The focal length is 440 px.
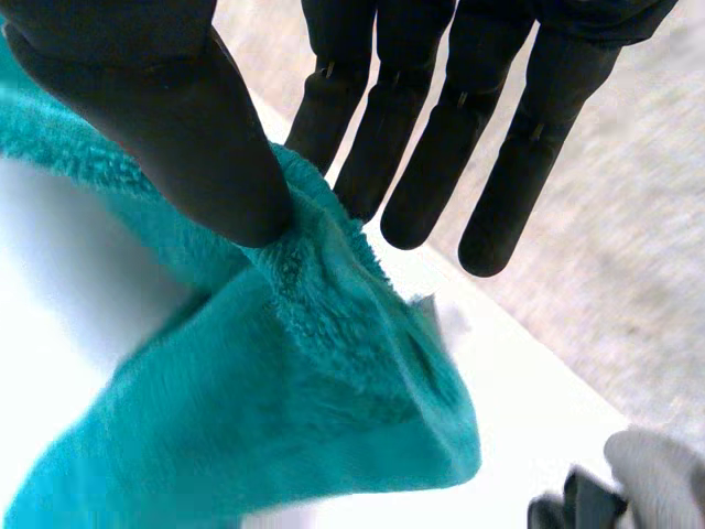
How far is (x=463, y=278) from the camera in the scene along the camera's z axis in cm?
68.8

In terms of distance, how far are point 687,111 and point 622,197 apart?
113 mm

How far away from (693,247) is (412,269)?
1.134 feet

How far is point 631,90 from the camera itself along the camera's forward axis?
512mm

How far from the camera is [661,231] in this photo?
531 millimetres

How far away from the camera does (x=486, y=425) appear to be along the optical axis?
443 mm

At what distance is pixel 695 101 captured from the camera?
0.483 metres

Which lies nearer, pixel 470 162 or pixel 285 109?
pixel 470 162

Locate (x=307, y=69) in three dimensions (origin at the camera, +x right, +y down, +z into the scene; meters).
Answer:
(-0.072, -0.340, 0.770)

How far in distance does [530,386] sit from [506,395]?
0.061 m

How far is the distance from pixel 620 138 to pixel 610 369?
1.032ft

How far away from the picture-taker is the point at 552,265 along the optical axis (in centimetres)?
61.7

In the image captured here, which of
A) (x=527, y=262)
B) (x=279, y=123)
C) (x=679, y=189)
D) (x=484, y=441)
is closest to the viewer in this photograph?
(x=484, y=441)

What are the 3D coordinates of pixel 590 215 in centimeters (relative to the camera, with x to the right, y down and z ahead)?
(32.3, -6.0, 57.4)

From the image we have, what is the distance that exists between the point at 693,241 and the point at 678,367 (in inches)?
6.56

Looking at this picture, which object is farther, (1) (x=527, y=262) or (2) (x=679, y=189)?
(1) (x=527, y=262)

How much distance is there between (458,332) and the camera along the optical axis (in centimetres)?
57.0

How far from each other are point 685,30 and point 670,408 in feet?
1.524

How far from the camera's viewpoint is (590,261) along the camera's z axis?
587 millimetres

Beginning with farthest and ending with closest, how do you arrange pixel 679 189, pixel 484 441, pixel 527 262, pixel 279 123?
pixel 279 123
pixel 527 262
pixel 679 189
pixel 484 441

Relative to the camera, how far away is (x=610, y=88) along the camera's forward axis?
52.2 cm

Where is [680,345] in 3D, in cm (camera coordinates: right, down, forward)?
(42.4, 10.8, 54.9)

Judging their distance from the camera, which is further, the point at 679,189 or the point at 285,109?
the point at 285,109
